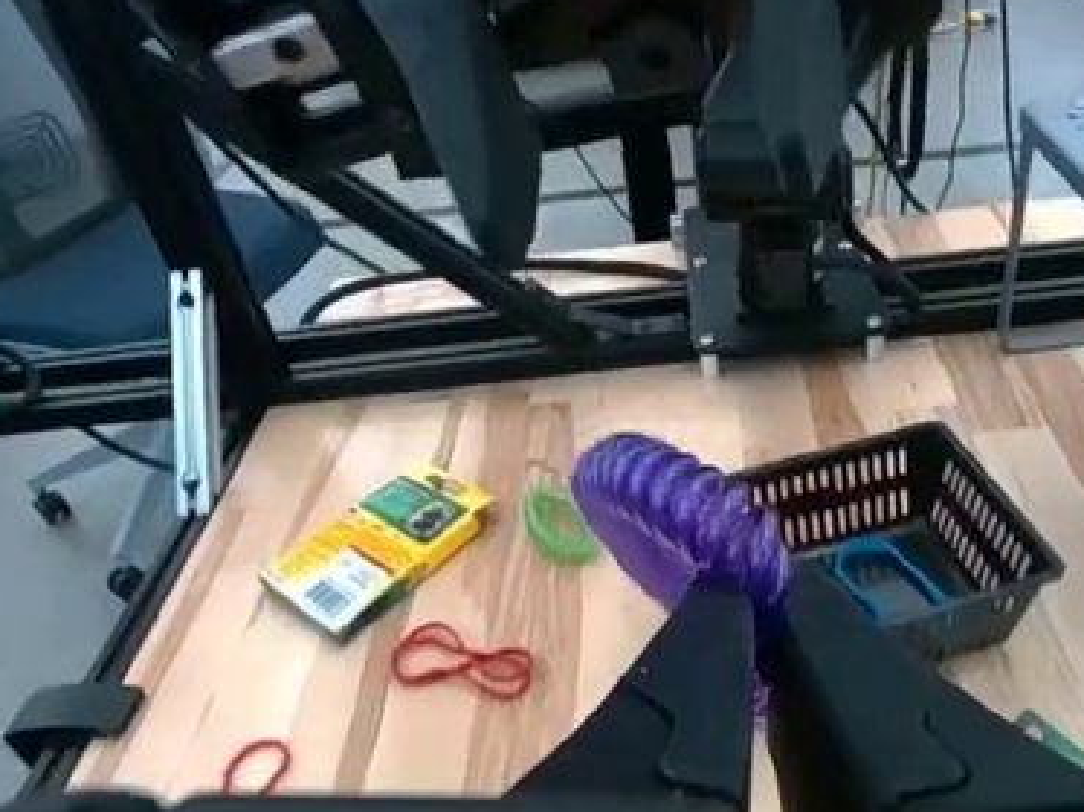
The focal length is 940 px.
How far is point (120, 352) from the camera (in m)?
0.705
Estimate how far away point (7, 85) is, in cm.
185.3
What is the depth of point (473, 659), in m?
0.451
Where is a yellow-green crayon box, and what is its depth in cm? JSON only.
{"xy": [357, 561], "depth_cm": 50.2}
